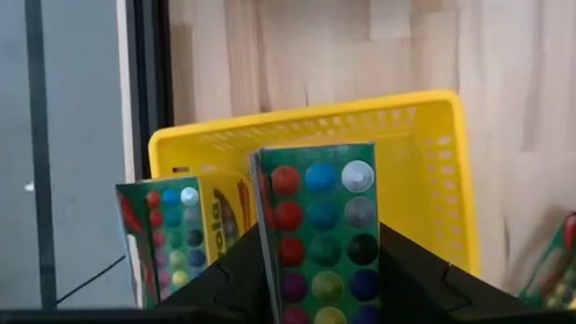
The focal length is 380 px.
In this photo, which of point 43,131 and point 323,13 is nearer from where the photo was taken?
point 323,13

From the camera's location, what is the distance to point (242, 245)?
0.282 feet

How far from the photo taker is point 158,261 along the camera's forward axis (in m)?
0.148

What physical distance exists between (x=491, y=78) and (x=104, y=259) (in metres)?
1.341

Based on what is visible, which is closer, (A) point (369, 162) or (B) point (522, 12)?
(A) point (369, 162)

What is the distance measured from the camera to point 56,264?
1323 millimetres

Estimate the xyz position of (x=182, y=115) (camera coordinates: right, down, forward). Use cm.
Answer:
(-7.2, -3.2, 26.1)

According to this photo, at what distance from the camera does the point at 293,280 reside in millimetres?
84

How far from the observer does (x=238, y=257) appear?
78 millimetres

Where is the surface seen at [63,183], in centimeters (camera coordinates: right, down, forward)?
(-78.6, 7.4, 131.4)

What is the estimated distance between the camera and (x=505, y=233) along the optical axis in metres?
0.209

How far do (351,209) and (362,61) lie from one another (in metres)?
0.165

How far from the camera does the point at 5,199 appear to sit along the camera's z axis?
138.7 centimetres

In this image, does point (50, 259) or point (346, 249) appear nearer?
point (346, 249)

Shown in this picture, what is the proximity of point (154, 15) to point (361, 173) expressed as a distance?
0.217 m

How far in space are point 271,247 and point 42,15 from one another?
1.614 m

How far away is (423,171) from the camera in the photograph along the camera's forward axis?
21.4 cm

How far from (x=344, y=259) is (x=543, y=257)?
0.168 m

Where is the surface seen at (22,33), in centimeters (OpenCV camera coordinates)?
(-95.7, -46.3, 136.1)

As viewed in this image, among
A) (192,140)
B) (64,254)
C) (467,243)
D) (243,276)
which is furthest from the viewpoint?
(64,254)

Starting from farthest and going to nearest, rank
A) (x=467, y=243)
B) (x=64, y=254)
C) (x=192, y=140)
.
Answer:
(x=64, y=254), (x=192, y=140), (x=467, y=243)

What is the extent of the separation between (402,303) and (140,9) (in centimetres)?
24.9

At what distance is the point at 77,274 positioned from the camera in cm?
129.8
